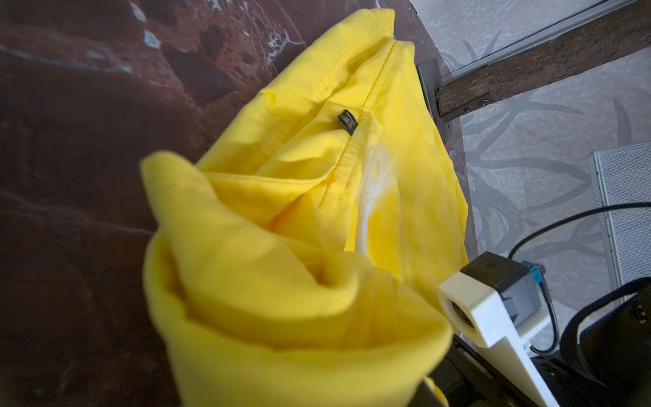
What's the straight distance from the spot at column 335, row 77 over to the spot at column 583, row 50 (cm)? Approximately 38.5 cm.
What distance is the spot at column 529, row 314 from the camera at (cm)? Approximately 13.1 cm.
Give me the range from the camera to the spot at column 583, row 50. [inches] Approximately 12.0 in.
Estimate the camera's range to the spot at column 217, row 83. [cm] Approximately 11.1 cm.
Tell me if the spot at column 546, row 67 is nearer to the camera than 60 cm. Yes.
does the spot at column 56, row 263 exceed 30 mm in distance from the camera Yes.
